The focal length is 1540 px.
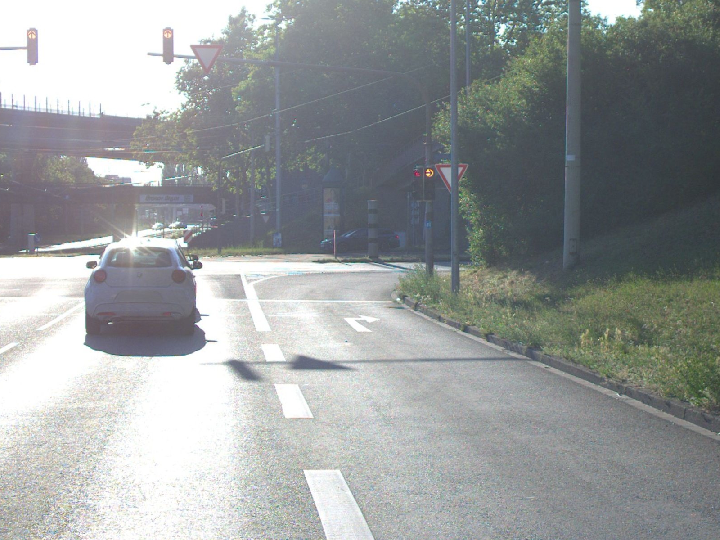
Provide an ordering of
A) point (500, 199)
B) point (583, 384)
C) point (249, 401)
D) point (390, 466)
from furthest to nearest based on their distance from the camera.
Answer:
point (500, 199) > point (583, 384) > point (249, 401) > point (390, 466)

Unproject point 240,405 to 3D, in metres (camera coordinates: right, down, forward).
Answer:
(-1.09, 1.23, 14.10)

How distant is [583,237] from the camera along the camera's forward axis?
33553 mm

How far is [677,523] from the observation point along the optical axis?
28.1 ft

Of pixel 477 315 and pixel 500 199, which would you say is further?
pixel 500 199

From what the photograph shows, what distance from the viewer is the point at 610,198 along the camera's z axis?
37.8 metres

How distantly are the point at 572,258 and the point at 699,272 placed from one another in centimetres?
791

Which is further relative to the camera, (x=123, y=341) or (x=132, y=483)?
(x=123, y=341)

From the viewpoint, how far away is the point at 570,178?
38468 mm

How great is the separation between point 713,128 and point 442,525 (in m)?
30.8

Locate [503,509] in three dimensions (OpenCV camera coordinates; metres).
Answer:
(0.83, 1.38, 8.91)

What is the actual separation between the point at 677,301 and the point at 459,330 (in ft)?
11.7

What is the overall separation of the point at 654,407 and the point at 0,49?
25.6 metres

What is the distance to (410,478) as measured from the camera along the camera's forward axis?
33.6 feet

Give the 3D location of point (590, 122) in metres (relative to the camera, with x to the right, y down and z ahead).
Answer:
(5.02, -3.19, 33.48)

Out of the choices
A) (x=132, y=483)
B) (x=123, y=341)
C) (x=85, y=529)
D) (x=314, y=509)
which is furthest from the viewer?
(x=123, y=341)

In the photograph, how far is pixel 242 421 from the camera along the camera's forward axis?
13043mm

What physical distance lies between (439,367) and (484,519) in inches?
388

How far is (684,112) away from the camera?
3613 centimetres

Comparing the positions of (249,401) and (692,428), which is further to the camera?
(249,401)

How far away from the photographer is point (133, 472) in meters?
10.1

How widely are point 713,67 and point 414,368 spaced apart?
72.9 feet

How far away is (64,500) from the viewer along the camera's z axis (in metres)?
9.04
